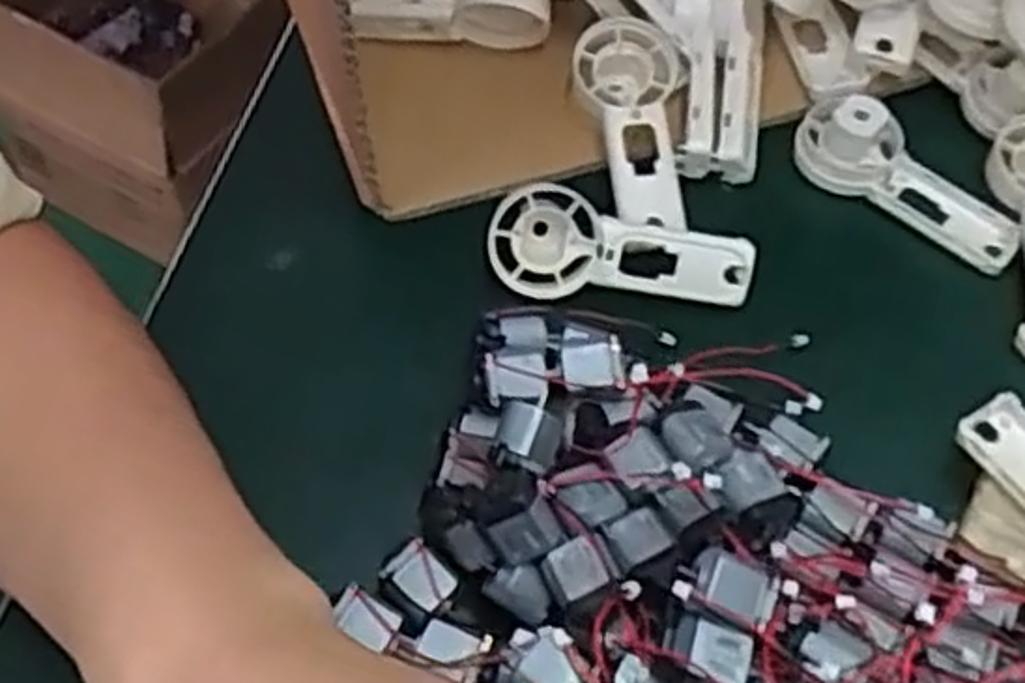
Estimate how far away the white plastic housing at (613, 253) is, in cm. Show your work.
Edges: (485, 240), (755, 250)
Real size ~ 9.7 cm
Apparent size = sqrt((755 - 485)**2 + (250 - 240)**2) = 270 px
Focal length ~ 1180 px
Depth = focal length * real size / apparent size = 1180 * 9.7 / 270 = 42.4 cm
